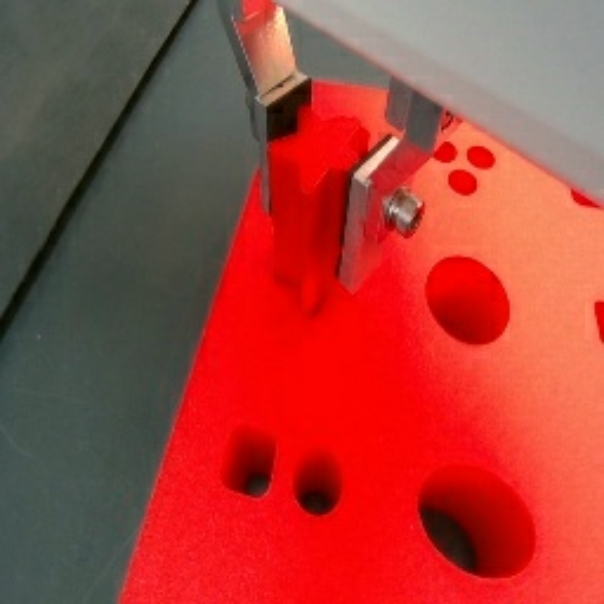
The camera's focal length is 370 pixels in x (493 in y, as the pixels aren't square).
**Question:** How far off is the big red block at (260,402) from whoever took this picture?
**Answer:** 14.6 cm or so.

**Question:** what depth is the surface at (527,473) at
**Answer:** Maybe 13.0 cm.

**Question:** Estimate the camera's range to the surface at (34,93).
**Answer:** Roughly 25.6 cm.

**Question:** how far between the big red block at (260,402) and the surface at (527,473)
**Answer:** I get 9.9 cm.

